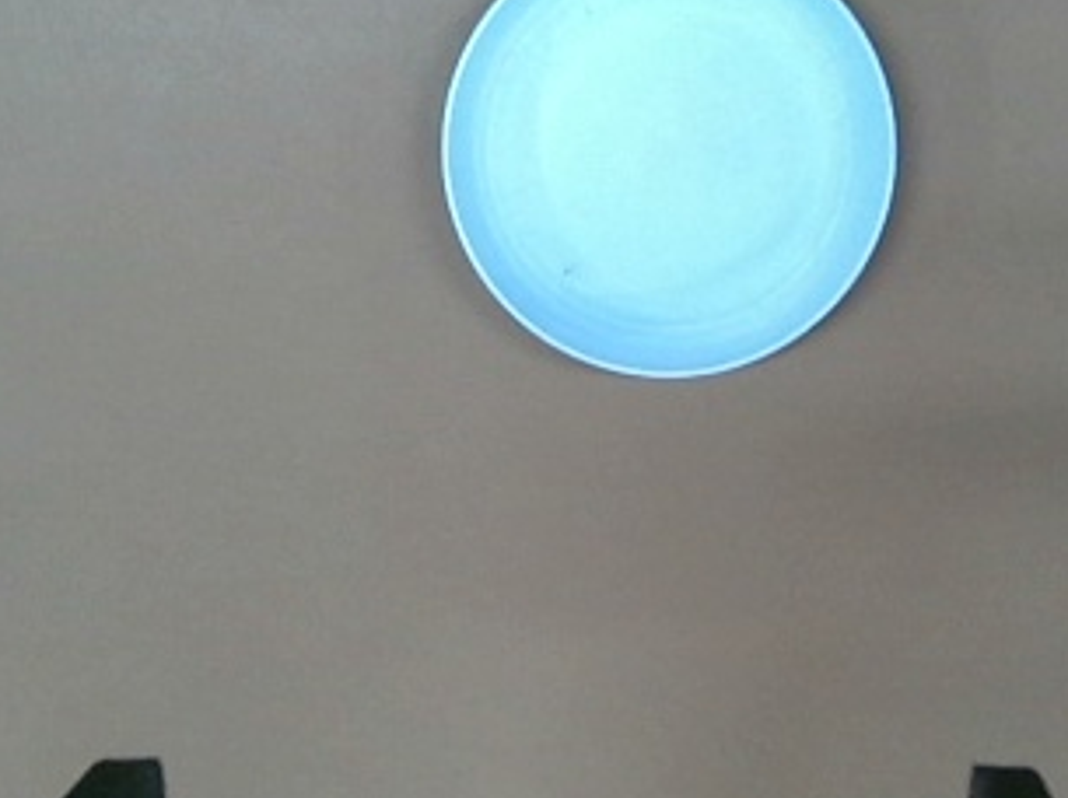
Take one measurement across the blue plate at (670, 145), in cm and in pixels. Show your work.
True size ≈ 20.1 cm
Edges: (442, 148), (898, 148)
Size in the image = 898 - 442 = 456 px
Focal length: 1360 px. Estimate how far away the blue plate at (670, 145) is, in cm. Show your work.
Distance = focal length × true size / size in the image = 1360 × 20.1 / 456 = 59.9 cm
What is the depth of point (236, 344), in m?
0.65
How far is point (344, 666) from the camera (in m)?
0.68
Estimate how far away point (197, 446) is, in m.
0.66
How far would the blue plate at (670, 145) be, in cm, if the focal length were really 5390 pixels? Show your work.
Distance = focal length × true size / size in the image = 5390 × 20.1 / 456 = 237.6 cm
